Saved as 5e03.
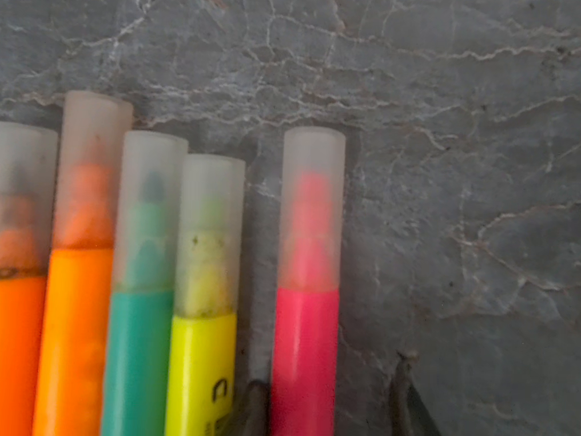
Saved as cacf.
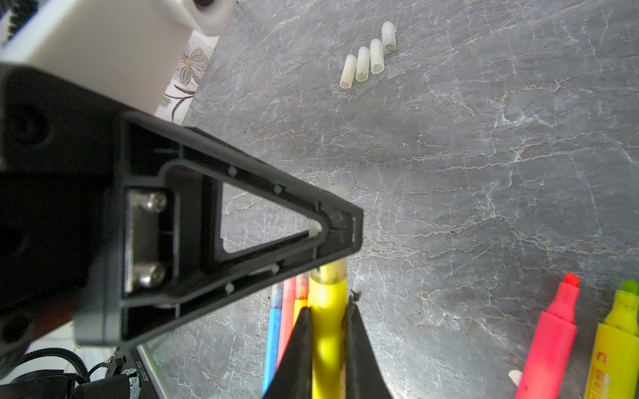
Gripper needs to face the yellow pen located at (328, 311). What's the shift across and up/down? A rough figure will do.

Right by 0cm; up by 1cm

